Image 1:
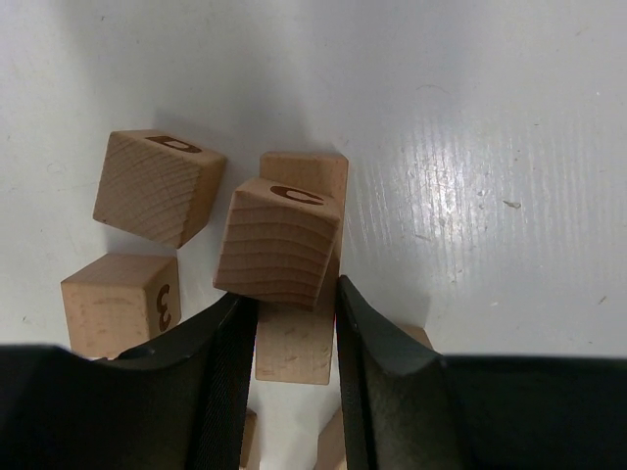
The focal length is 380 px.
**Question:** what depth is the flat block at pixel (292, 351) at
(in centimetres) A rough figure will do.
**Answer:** About 14 centimetres from the camera.

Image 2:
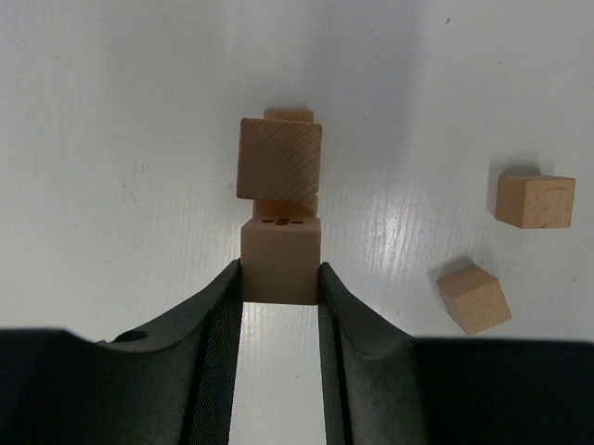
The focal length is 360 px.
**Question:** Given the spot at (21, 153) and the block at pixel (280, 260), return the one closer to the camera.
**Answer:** That would be the block at pixel (280, 260).

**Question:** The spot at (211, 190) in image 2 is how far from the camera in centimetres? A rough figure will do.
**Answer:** Roughly 24 centimetres from the viewpoint.

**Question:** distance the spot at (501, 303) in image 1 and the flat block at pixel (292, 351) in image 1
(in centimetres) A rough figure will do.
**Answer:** The distance is about 9 centimetres.

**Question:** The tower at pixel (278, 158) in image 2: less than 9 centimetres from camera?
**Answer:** no

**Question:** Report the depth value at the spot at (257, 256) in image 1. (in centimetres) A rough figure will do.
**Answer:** 11 centimetres or so.

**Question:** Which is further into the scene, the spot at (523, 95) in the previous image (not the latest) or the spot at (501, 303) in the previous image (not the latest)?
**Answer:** Probably the spot at (501, 303) in the previous image (not the latest).

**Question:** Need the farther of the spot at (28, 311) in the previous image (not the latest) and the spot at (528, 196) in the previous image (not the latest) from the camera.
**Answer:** That's the spot at (28, 311) in the previous image (not the latest).

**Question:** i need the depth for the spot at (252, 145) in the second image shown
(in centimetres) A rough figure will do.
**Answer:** Depth: 13 centimetres.

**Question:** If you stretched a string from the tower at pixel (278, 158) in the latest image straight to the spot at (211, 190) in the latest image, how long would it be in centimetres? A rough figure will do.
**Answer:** Straight line: 12 centimetres.

